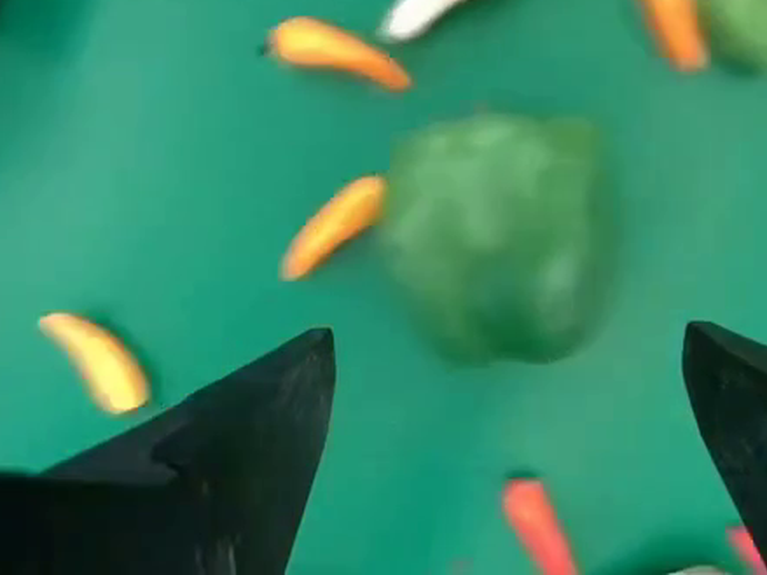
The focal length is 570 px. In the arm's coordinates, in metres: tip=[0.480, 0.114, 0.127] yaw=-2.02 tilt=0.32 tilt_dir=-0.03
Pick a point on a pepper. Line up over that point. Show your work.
Pepper: at (498, 226)
Spot straight below the gripper: (505, 304)
Offset right in the image ≈ -0.001 m
Offset up in the image ≈ 0.024 m
Image right, in the arm's axes = (cos(yaw), sin(yaw)) = (cos(-2.02), sin(-2.02)) = (-0.434, -0.901)
Image up, in the arm's axes = (-sin(yaw), cos(yaw)) = (0.901, -0.434)
Move = offset right * image right + offset up * image up = -0.001 * (-0.434, -0.901) + 0.024 * (0.901, -0.434) = (0.022, -0.010) m
Target = tip + move = (0.480, 0.114) + (0.022, -0.010) = (0.502, 0.104) m
Distance to move = sqrt(0.022^2 + (-0.010)^2) = 0.024 m
Lined up to begin with (within 0.02 m)? 0.024 >= 0.02, so no
